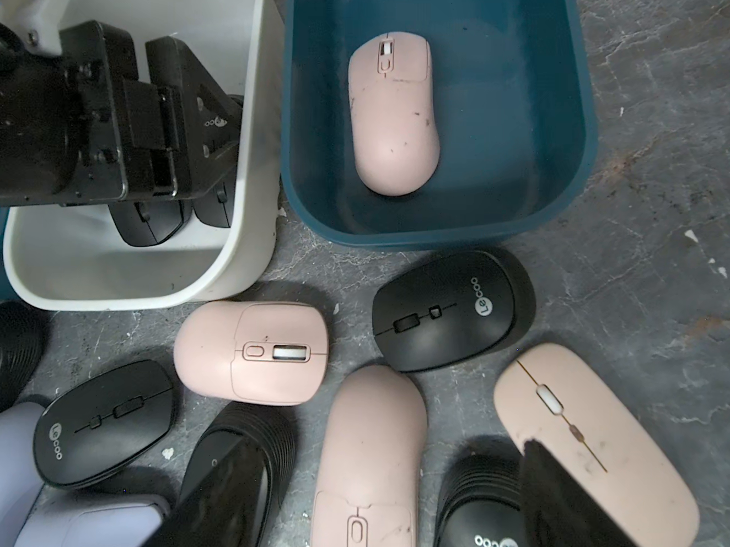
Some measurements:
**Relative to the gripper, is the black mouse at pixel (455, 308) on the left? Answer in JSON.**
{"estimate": false}

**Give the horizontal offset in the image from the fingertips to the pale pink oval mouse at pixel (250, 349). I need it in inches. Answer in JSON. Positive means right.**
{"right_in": -3.4}

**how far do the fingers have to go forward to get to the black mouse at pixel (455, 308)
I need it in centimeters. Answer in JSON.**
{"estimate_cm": 11.0}

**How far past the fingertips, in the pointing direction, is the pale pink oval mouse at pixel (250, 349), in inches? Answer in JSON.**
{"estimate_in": 4.2}

